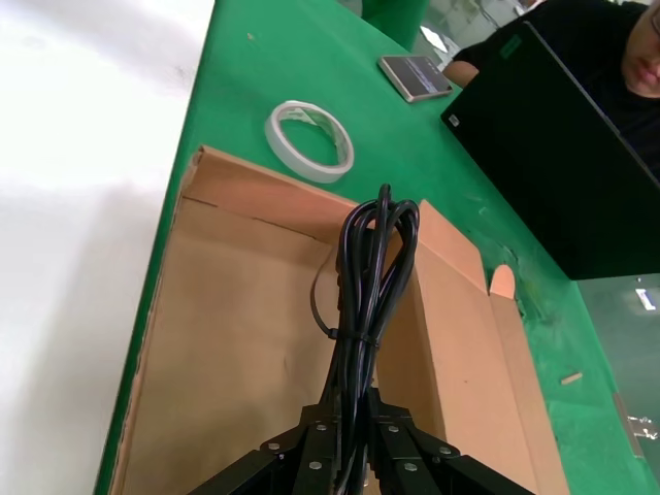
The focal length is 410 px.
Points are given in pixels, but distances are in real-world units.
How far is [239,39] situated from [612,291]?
2.877 metres

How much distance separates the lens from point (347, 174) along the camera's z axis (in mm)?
416

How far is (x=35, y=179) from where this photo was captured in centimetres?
24.0

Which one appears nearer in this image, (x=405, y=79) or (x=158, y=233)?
(x=158, y=233)

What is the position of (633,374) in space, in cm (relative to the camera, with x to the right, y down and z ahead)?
(163.4, 67.6, 216.4)

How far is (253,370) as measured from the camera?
0.860 ft

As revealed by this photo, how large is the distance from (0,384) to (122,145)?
0.549 feet

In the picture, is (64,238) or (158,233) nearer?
(64,238)

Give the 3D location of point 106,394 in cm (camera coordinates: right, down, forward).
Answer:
(-11.8, 7.6, 21.0)

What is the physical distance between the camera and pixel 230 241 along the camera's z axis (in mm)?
297

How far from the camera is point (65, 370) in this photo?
0.205 meters

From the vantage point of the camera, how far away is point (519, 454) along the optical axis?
1.157 feet

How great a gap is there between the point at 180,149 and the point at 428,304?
0.228 meters

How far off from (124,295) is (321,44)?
1.351ft

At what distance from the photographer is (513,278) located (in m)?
0.490

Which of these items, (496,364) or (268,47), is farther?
(268,47)

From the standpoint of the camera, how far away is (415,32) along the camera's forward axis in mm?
1236
